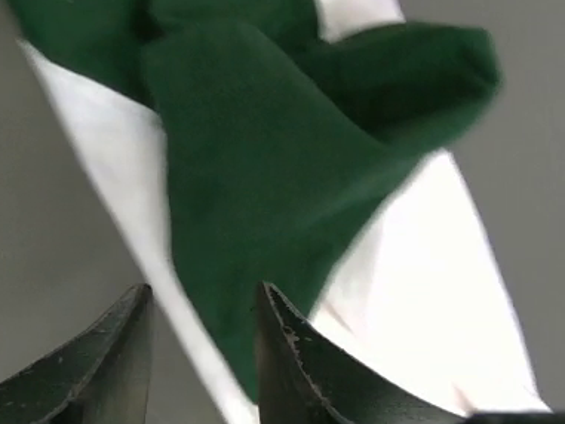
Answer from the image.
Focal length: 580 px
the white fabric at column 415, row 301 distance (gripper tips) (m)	0.15
